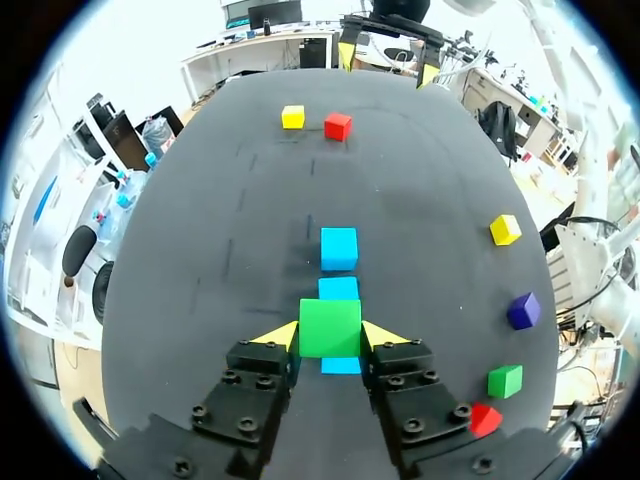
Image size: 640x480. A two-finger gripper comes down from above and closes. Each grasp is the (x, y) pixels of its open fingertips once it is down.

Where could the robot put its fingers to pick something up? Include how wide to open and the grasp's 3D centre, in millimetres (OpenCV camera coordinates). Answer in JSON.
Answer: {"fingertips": [[310, 254], [364, 254]], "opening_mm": 52, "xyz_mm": [8, 9, 198]}

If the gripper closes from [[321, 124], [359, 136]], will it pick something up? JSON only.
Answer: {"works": true}

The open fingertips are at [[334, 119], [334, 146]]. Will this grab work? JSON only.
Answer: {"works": true}

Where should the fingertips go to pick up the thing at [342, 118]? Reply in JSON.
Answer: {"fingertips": [[321, 127], [354, 136]]}

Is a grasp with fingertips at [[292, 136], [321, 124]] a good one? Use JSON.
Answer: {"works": false, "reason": "misses"}

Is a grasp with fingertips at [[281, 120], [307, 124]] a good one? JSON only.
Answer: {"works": true}

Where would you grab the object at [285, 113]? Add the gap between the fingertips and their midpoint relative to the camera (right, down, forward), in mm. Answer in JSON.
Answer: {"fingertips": [[279, 127], [306, 115]], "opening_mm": 54, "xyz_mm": [-59, -201, 298]}

